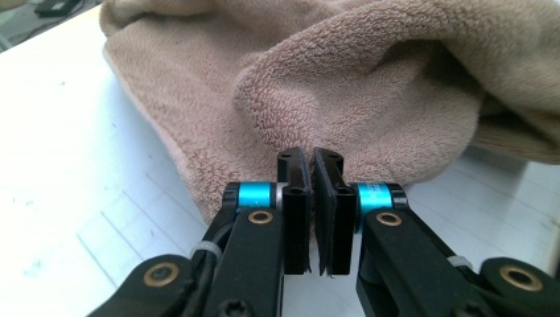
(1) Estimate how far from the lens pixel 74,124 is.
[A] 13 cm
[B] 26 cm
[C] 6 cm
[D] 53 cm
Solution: [B] 26 cm
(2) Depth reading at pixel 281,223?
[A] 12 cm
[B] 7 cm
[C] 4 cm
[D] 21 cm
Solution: [B] 7 cm
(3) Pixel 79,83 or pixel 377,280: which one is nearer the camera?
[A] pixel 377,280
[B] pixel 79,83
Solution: [A] pixel 377,280
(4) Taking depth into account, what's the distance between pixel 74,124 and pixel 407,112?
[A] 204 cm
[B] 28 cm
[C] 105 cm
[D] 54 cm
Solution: [B] 28 cm
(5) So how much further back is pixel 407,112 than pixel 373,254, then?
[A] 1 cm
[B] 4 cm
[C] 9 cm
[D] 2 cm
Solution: [C] 9 cm
